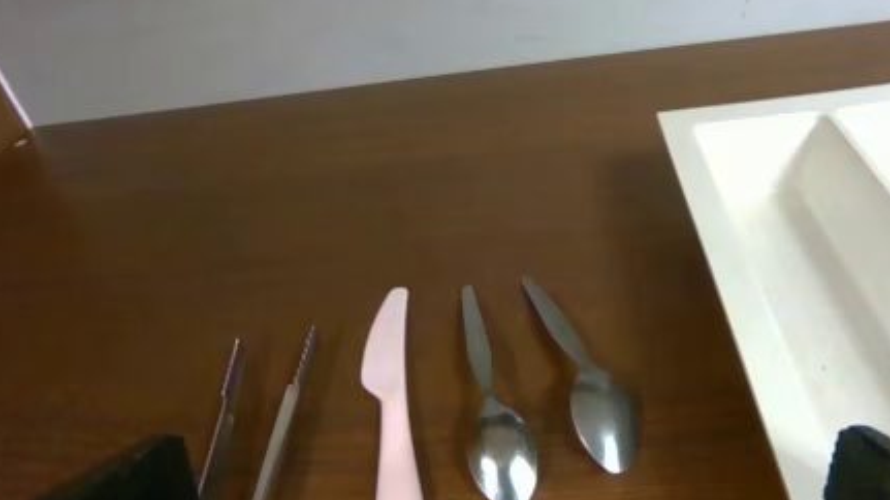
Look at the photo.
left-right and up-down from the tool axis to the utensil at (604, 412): 0.037 m to the right, 0.119 m down
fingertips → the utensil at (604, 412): 0.192 m
